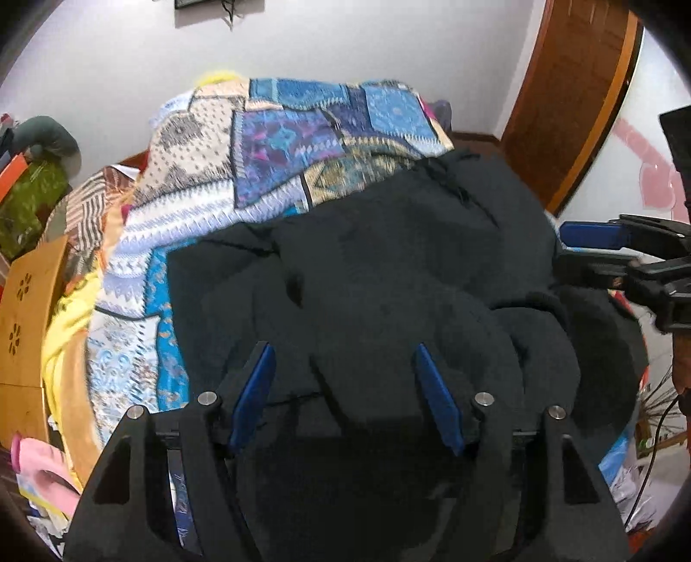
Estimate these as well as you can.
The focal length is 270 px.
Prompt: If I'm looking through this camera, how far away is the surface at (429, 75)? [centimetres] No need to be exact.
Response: Looks like 127 cm.

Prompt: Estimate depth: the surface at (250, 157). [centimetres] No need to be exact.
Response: Its depth is about 41 cm.

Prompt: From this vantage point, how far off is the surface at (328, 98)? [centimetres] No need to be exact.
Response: It's roughly 54 cm from the lens.

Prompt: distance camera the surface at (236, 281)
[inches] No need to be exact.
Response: I'd say 11 in.

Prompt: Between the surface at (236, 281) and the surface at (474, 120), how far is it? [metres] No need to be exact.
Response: Straight line: 2.24 m.

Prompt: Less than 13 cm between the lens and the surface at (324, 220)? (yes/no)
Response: No

